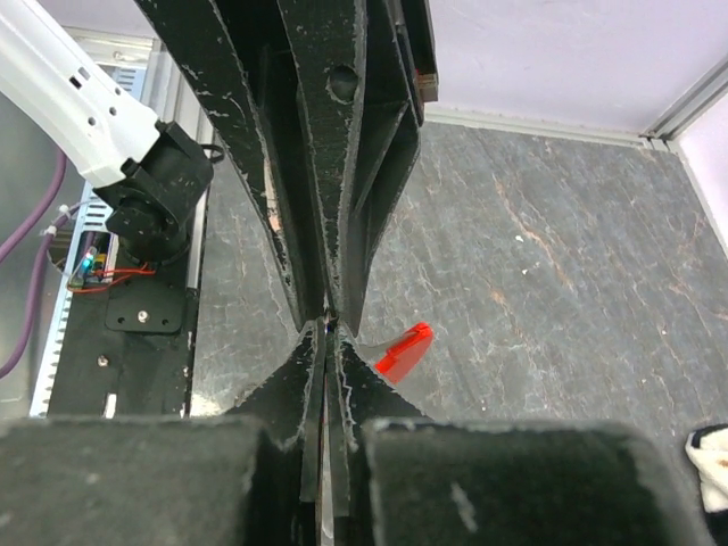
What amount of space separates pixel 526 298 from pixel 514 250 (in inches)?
2.54

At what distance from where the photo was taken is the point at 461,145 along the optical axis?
2.233ft

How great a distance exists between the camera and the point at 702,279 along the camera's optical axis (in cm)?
67.6

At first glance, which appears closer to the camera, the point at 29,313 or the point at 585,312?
the point at 29,313

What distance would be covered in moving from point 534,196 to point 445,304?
0.224 metres

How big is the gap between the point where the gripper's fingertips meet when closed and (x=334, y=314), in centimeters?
0.7

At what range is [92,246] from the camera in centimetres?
47.7

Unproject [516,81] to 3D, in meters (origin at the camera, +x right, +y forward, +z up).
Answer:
(0.225, 0.744, 0.284)

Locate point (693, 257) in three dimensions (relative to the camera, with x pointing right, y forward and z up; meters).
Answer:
(0.444, 0.691, 0.021)

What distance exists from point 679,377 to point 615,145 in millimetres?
359

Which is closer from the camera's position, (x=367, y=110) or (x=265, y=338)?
(x=367, y=110)

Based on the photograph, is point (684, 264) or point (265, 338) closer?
point (265, 338)

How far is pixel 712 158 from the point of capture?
0.774 metres

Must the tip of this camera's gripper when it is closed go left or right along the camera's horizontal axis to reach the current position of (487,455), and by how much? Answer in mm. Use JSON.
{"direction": "right", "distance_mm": 20}

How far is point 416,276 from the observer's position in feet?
1.843

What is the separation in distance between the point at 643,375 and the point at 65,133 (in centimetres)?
62.1

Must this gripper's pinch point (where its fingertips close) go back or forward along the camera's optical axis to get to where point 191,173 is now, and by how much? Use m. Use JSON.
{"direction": "forward", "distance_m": 0.249}

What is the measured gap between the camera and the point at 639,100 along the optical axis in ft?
2.615

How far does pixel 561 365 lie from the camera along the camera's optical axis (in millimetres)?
556

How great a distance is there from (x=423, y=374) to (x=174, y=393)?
24.4cm

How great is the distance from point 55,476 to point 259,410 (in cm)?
5.0

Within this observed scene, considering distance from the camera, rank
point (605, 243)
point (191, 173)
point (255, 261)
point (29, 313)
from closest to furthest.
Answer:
point (191, 173) → point (29, 313) → point (255, 261) → point (605, 243)

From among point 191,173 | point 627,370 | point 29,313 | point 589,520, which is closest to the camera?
point 589,520

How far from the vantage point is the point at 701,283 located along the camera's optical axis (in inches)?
26.41

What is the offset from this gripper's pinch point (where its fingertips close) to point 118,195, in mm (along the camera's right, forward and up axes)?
(-181, 225, 79)

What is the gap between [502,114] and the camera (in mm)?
796

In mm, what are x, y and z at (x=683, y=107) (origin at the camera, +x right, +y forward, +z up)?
(499, 802, 260)
